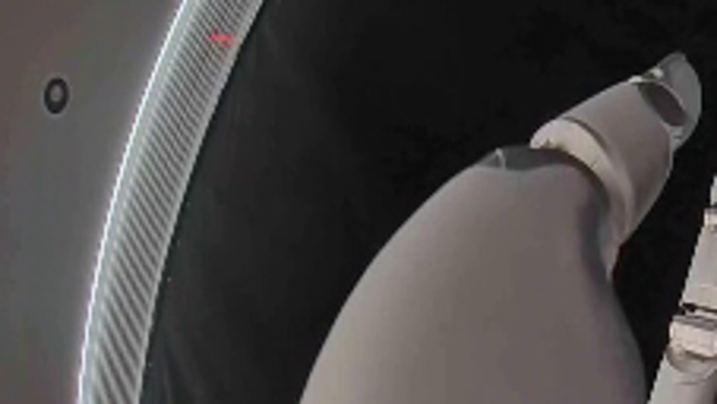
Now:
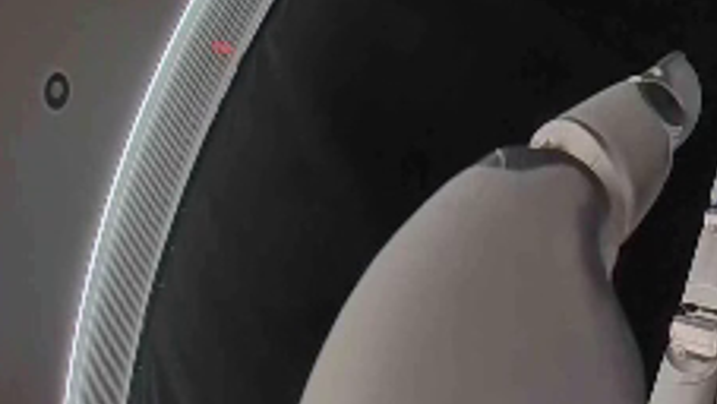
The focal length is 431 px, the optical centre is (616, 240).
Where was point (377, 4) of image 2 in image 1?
out of view
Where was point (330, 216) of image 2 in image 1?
[335, 193]
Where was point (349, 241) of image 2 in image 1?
[355, 217]
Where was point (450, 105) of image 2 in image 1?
[452, 75]
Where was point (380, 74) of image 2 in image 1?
[381, 50]
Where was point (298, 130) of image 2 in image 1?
[300, 113]
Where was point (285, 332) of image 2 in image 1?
[295, 313]
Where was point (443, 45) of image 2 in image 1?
[444, 17]
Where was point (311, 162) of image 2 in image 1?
[314, 142]
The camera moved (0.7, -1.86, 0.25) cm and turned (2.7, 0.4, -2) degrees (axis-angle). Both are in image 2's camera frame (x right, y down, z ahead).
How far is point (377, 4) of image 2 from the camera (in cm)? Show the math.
Same point in image 1: out of view, so can't triangulate
Estimated depth ≈ 80.5 cm
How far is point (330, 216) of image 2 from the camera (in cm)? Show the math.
Same point in image 1: (335, 193)
Lens distortion: too large to triangulate
Estimated depth ≈ 68.4 cm
